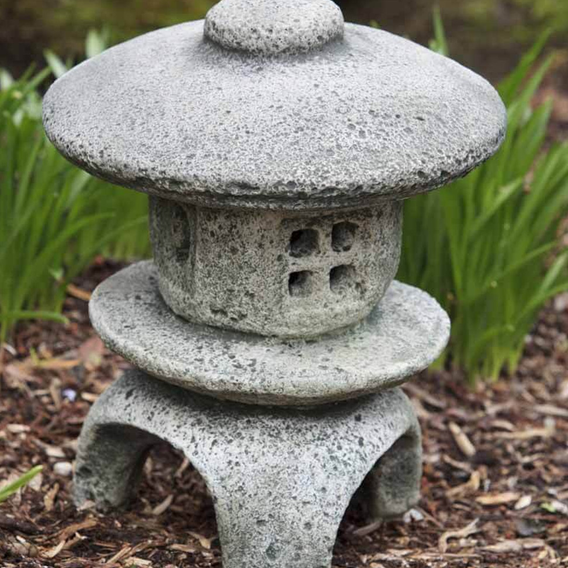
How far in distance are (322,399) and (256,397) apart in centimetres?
14

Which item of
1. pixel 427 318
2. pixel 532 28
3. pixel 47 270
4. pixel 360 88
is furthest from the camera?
pixel 532 28

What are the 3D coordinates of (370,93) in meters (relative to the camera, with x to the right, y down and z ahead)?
(0.16, -0.36, 2.25)

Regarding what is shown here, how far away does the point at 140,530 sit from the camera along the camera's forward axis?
2765mm

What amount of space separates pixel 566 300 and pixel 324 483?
6.01ft

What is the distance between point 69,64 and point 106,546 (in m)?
1.61

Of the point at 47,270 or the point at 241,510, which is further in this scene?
the point at 47,270

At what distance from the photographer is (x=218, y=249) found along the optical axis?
2.40 m

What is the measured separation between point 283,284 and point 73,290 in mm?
1426

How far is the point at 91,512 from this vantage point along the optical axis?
2.82m

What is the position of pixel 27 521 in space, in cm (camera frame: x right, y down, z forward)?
(-59, 55, 272)

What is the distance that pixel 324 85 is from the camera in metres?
2.24

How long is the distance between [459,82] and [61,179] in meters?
1.34

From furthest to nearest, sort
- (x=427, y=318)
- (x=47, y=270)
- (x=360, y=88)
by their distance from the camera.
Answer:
(x=47, y=270)
(x=427, y=318)
(x=360, y=88)

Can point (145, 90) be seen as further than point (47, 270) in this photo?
No

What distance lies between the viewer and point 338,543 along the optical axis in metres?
2.83

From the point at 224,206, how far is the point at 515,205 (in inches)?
57.3

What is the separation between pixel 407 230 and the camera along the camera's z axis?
3.35 m

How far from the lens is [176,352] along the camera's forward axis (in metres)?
2.45

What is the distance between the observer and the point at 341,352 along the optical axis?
2506 mm

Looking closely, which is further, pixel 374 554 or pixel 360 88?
pixel 374 554

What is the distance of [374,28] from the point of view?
266 cm

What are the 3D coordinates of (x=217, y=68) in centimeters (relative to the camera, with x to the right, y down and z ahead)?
(-13, -42, 231)
